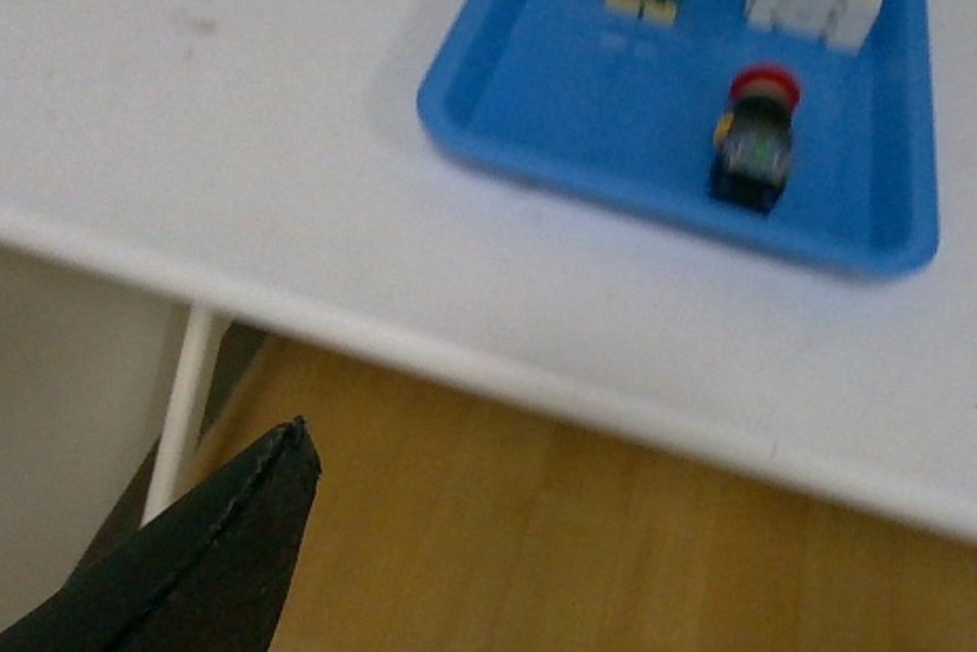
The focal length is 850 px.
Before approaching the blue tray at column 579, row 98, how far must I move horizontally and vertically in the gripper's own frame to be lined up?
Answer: 0.002 m left, then 0.090 m down
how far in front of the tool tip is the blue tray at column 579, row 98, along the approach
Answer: 0.369 m
